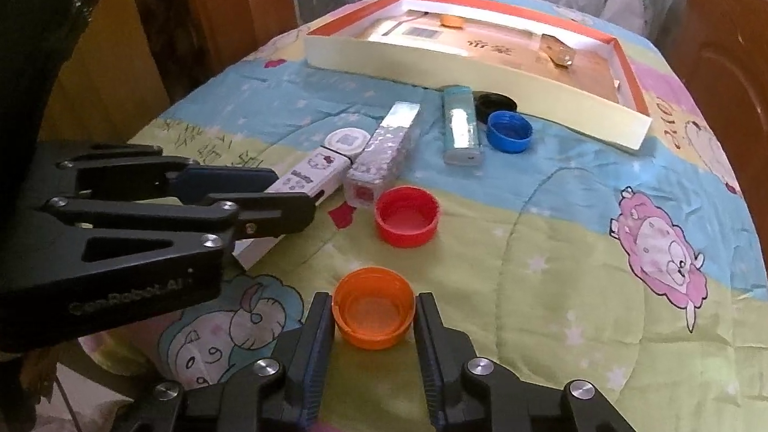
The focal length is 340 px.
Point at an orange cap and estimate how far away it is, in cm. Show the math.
Location: (375, 303)
Edges: (373, 266), (373, 349)
Span in the image = 349 − 266 = 83 px
Physical span ≈ 3.0 cm
Distance from the camera = focal length × physical span / span in the image = 340 × 3.0 / 83 = 12.3 cm
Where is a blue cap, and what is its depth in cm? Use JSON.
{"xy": [508, 130], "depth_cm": 20.6}
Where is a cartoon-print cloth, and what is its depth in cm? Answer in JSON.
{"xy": [578, 259], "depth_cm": 14.5}
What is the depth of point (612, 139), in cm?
20.1
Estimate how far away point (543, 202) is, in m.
0.17
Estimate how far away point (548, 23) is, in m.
0.34
